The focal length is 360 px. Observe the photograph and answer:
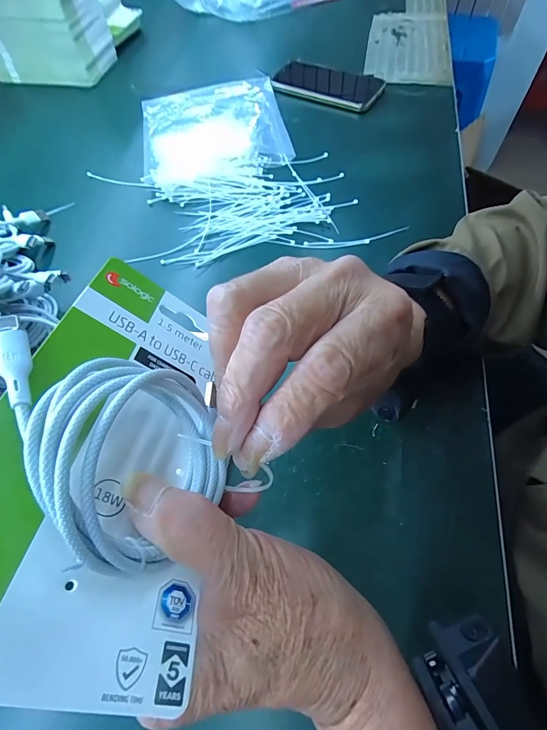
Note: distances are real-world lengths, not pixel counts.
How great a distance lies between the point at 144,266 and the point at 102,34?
0.48 m

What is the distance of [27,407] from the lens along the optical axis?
124 millimetres

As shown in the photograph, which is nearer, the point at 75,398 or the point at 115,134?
the point at 75,398

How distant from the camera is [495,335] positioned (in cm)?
28.0

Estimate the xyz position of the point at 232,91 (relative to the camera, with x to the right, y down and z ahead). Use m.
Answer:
(-0.061, -0.405, 0.553)

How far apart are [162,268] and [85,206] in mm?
153

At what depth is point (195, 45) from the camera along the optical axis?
77.0 cm

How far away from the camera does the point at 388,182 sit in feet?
1.50

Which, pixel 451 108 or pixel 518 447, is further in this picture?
pixel 451 108

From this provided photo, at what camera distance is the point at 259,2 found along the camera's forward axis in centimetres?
68.0

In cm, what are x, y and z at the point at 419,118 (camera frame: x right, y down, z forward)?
(19.8, -33.1, 50.0)

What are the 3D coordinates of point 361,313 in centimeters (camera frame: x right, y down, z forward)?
(3.6, -2.1, 14.6)

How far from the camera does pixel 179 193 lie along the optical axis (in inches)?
17.89

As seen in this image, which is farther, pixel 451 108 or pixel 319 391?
pixel 451 108

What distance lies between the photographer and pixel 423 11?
2.114ft

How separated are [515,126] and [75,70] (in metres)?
1.55

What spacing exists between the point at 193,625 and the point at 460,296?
23.8cm

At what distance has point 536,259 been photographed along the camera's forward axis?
27.3 centimetres

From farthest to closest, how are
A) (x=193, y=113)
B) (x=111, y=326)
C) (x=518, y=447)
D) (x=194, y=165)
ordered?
1. (x=193, y=113)
2. (x=194, y=165)
3. (x=518, y=447)
4. (x=111, y=326)

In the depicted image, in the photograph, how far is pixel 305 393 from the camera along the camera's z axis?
132mm

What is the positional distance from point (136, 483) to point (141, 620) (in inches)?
1.89

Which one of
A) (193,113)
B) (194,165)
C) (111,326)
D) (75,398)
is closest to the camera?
(75,398)

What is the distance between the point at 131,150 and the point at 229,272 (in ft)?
0.87
